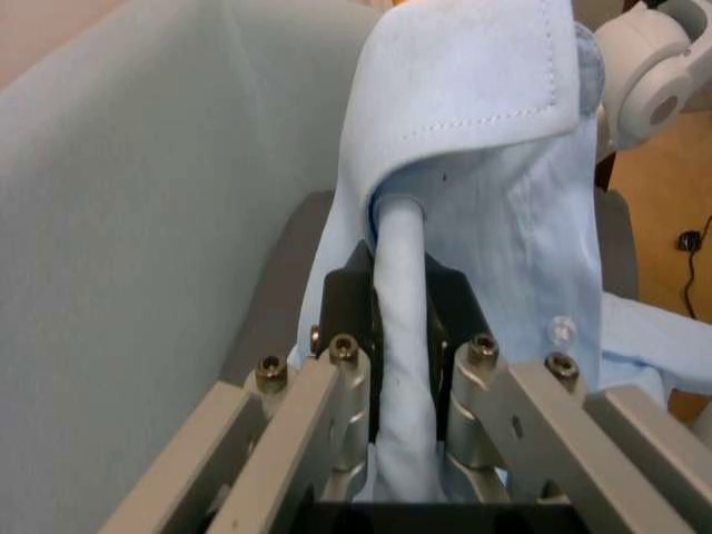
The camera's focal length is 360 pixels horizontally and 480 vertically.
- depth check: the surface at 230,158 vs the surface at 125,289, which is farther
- the surface at 230,158
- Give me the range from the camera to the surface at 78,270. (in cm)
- 41.3 cm
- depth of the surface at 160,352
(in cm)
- 51.2 cm
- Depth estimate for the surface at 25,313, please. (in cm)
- 36.6 cm
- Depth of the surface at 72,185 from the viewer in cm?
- 41.0 cm
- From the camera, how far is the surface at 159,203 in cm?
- 51.4 cm
